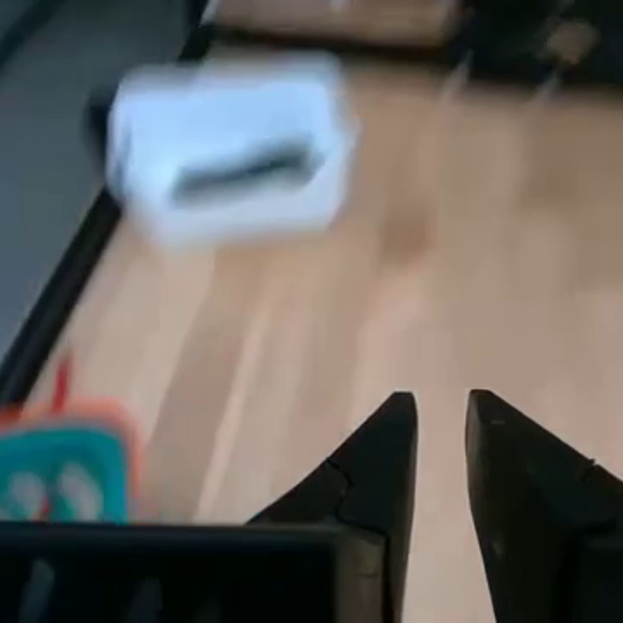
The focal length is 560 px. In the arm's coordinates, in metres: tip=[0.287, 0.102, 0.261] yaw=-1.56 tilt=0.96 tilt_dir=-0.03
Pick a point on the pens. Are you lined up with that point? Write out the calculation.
Pens: at (239, 170)
Spot straight below the gripper: (378, 614)
Gap right in the picture ≈ -0.127 m
Gap up in the picture ≈ 0.349 m
Picture right, in the arm's axes = (cos(yaw), sin(yaw)) = (cos(-1.56), sin(-1.56)) = (0.011, -1.000)
Picture up, in the arm's axes = (-sin(yaw), cos(yaw)) = (1.000, 0.011)
Move = gap right · picture right + gap up · picture up = -0.127 · (0.011, -1.000) + 0.349 · (1.000, 0.011) = (0.348, 0.131) m
Target = tip + move = (0.287, 0.102) + (0.348, 0.131) = (0.635, 0.233) m
Length of the move = √(0.348² + 0.131²) = 0.372 m
Lined up (within 0.02 m)? 0.372 ≥ 0.02, so no
